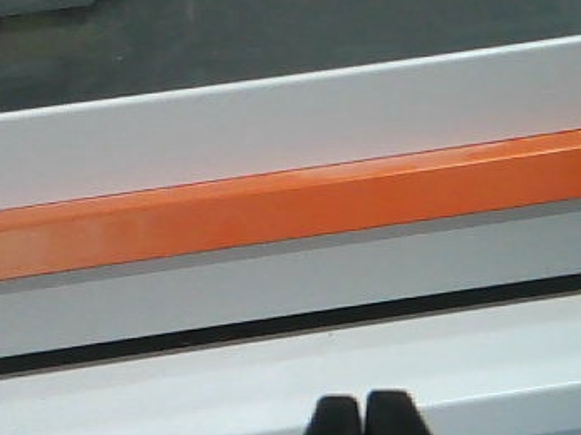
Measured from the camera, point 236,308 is 33.9 cm away.
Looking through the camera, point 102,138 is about 31.8 cm away.
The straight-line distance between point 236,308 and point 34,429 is 8.8 cm.
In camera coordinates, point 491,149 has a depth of 31.1 cm.
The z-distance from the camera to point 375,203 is 30.5 cm.
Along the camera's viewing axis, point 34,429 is 31.7 cm out.
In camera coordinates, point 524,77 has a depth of 31.2 cm.
